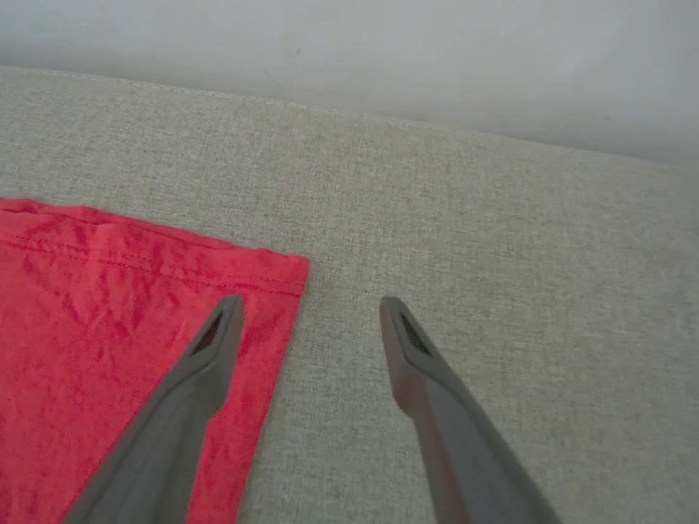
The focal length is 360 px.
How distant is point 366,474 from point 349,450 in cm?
1.1

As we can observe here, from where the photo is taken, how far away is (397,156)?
0.21 m

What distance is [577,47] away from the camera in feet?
0.81

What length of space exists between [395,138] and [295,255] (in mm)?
96

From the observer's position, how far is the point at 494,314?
7.11 inches

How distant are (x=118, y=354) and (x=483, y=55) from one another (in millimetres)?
293

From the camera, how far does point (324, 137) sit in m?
0.20

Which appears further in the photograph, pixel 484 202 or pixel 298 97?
pixel 298 97

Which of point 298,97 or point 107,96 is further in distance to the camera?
point 298,97

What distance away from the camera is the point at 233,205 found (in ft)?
0.58

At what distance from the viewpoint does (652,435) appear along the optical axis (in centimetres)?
17.5

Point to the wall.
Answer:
[314,44]

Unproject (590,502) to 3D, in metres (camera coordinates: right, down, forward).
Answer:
(0.103, 0.103, 0.159)

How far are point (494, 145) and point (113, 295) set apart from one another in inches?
8.79

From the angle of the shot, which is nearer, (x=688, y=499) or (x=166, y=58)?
(x=688, y=499)

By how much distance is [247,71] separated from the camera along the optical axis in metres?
0.29

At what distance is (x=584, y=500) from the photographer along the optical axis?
15.9 centimetres

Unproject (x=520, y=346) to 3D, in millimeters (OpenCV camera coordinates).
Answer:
(80, 40, 177)
